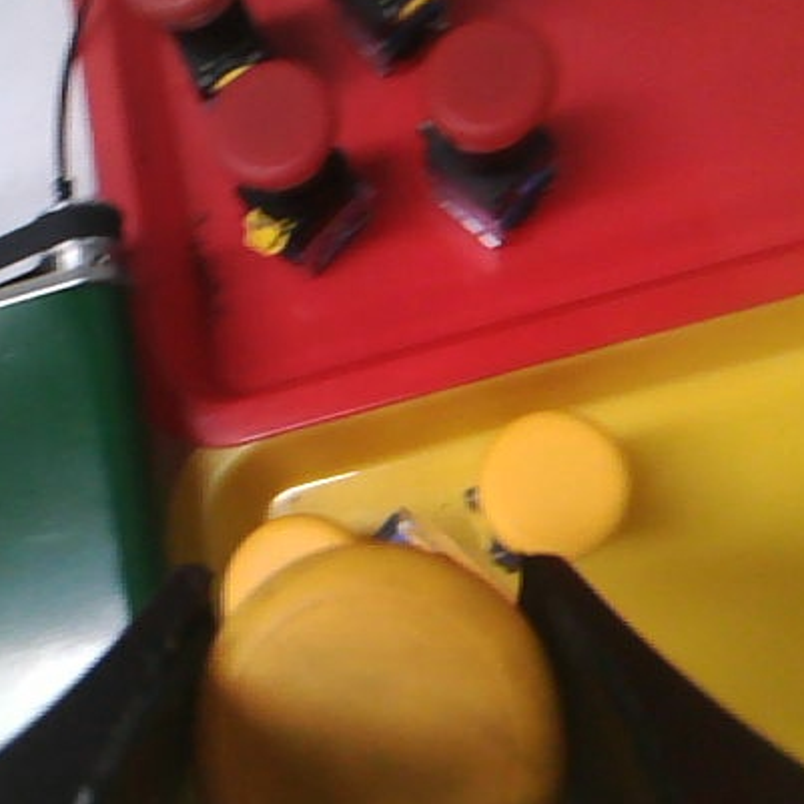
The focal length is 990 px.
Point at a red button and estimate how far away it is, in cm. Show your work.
Pixel: (490, 75)
Opposite edges: (490, 23), (490, 151)
Size in the image = 151 - 23 = 128 px
Real size ≈ 3.7 cm
Depth = focal length × real size / size in the image = 990 × 3.7 / 128 = 28.6 cm
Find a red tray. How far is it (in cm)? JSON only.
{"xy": [778, 121], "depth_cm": 34.3}
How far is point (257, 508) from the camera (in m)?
0.325
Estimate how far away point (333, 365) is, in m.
0.340
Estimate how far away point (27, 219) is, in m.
0.374
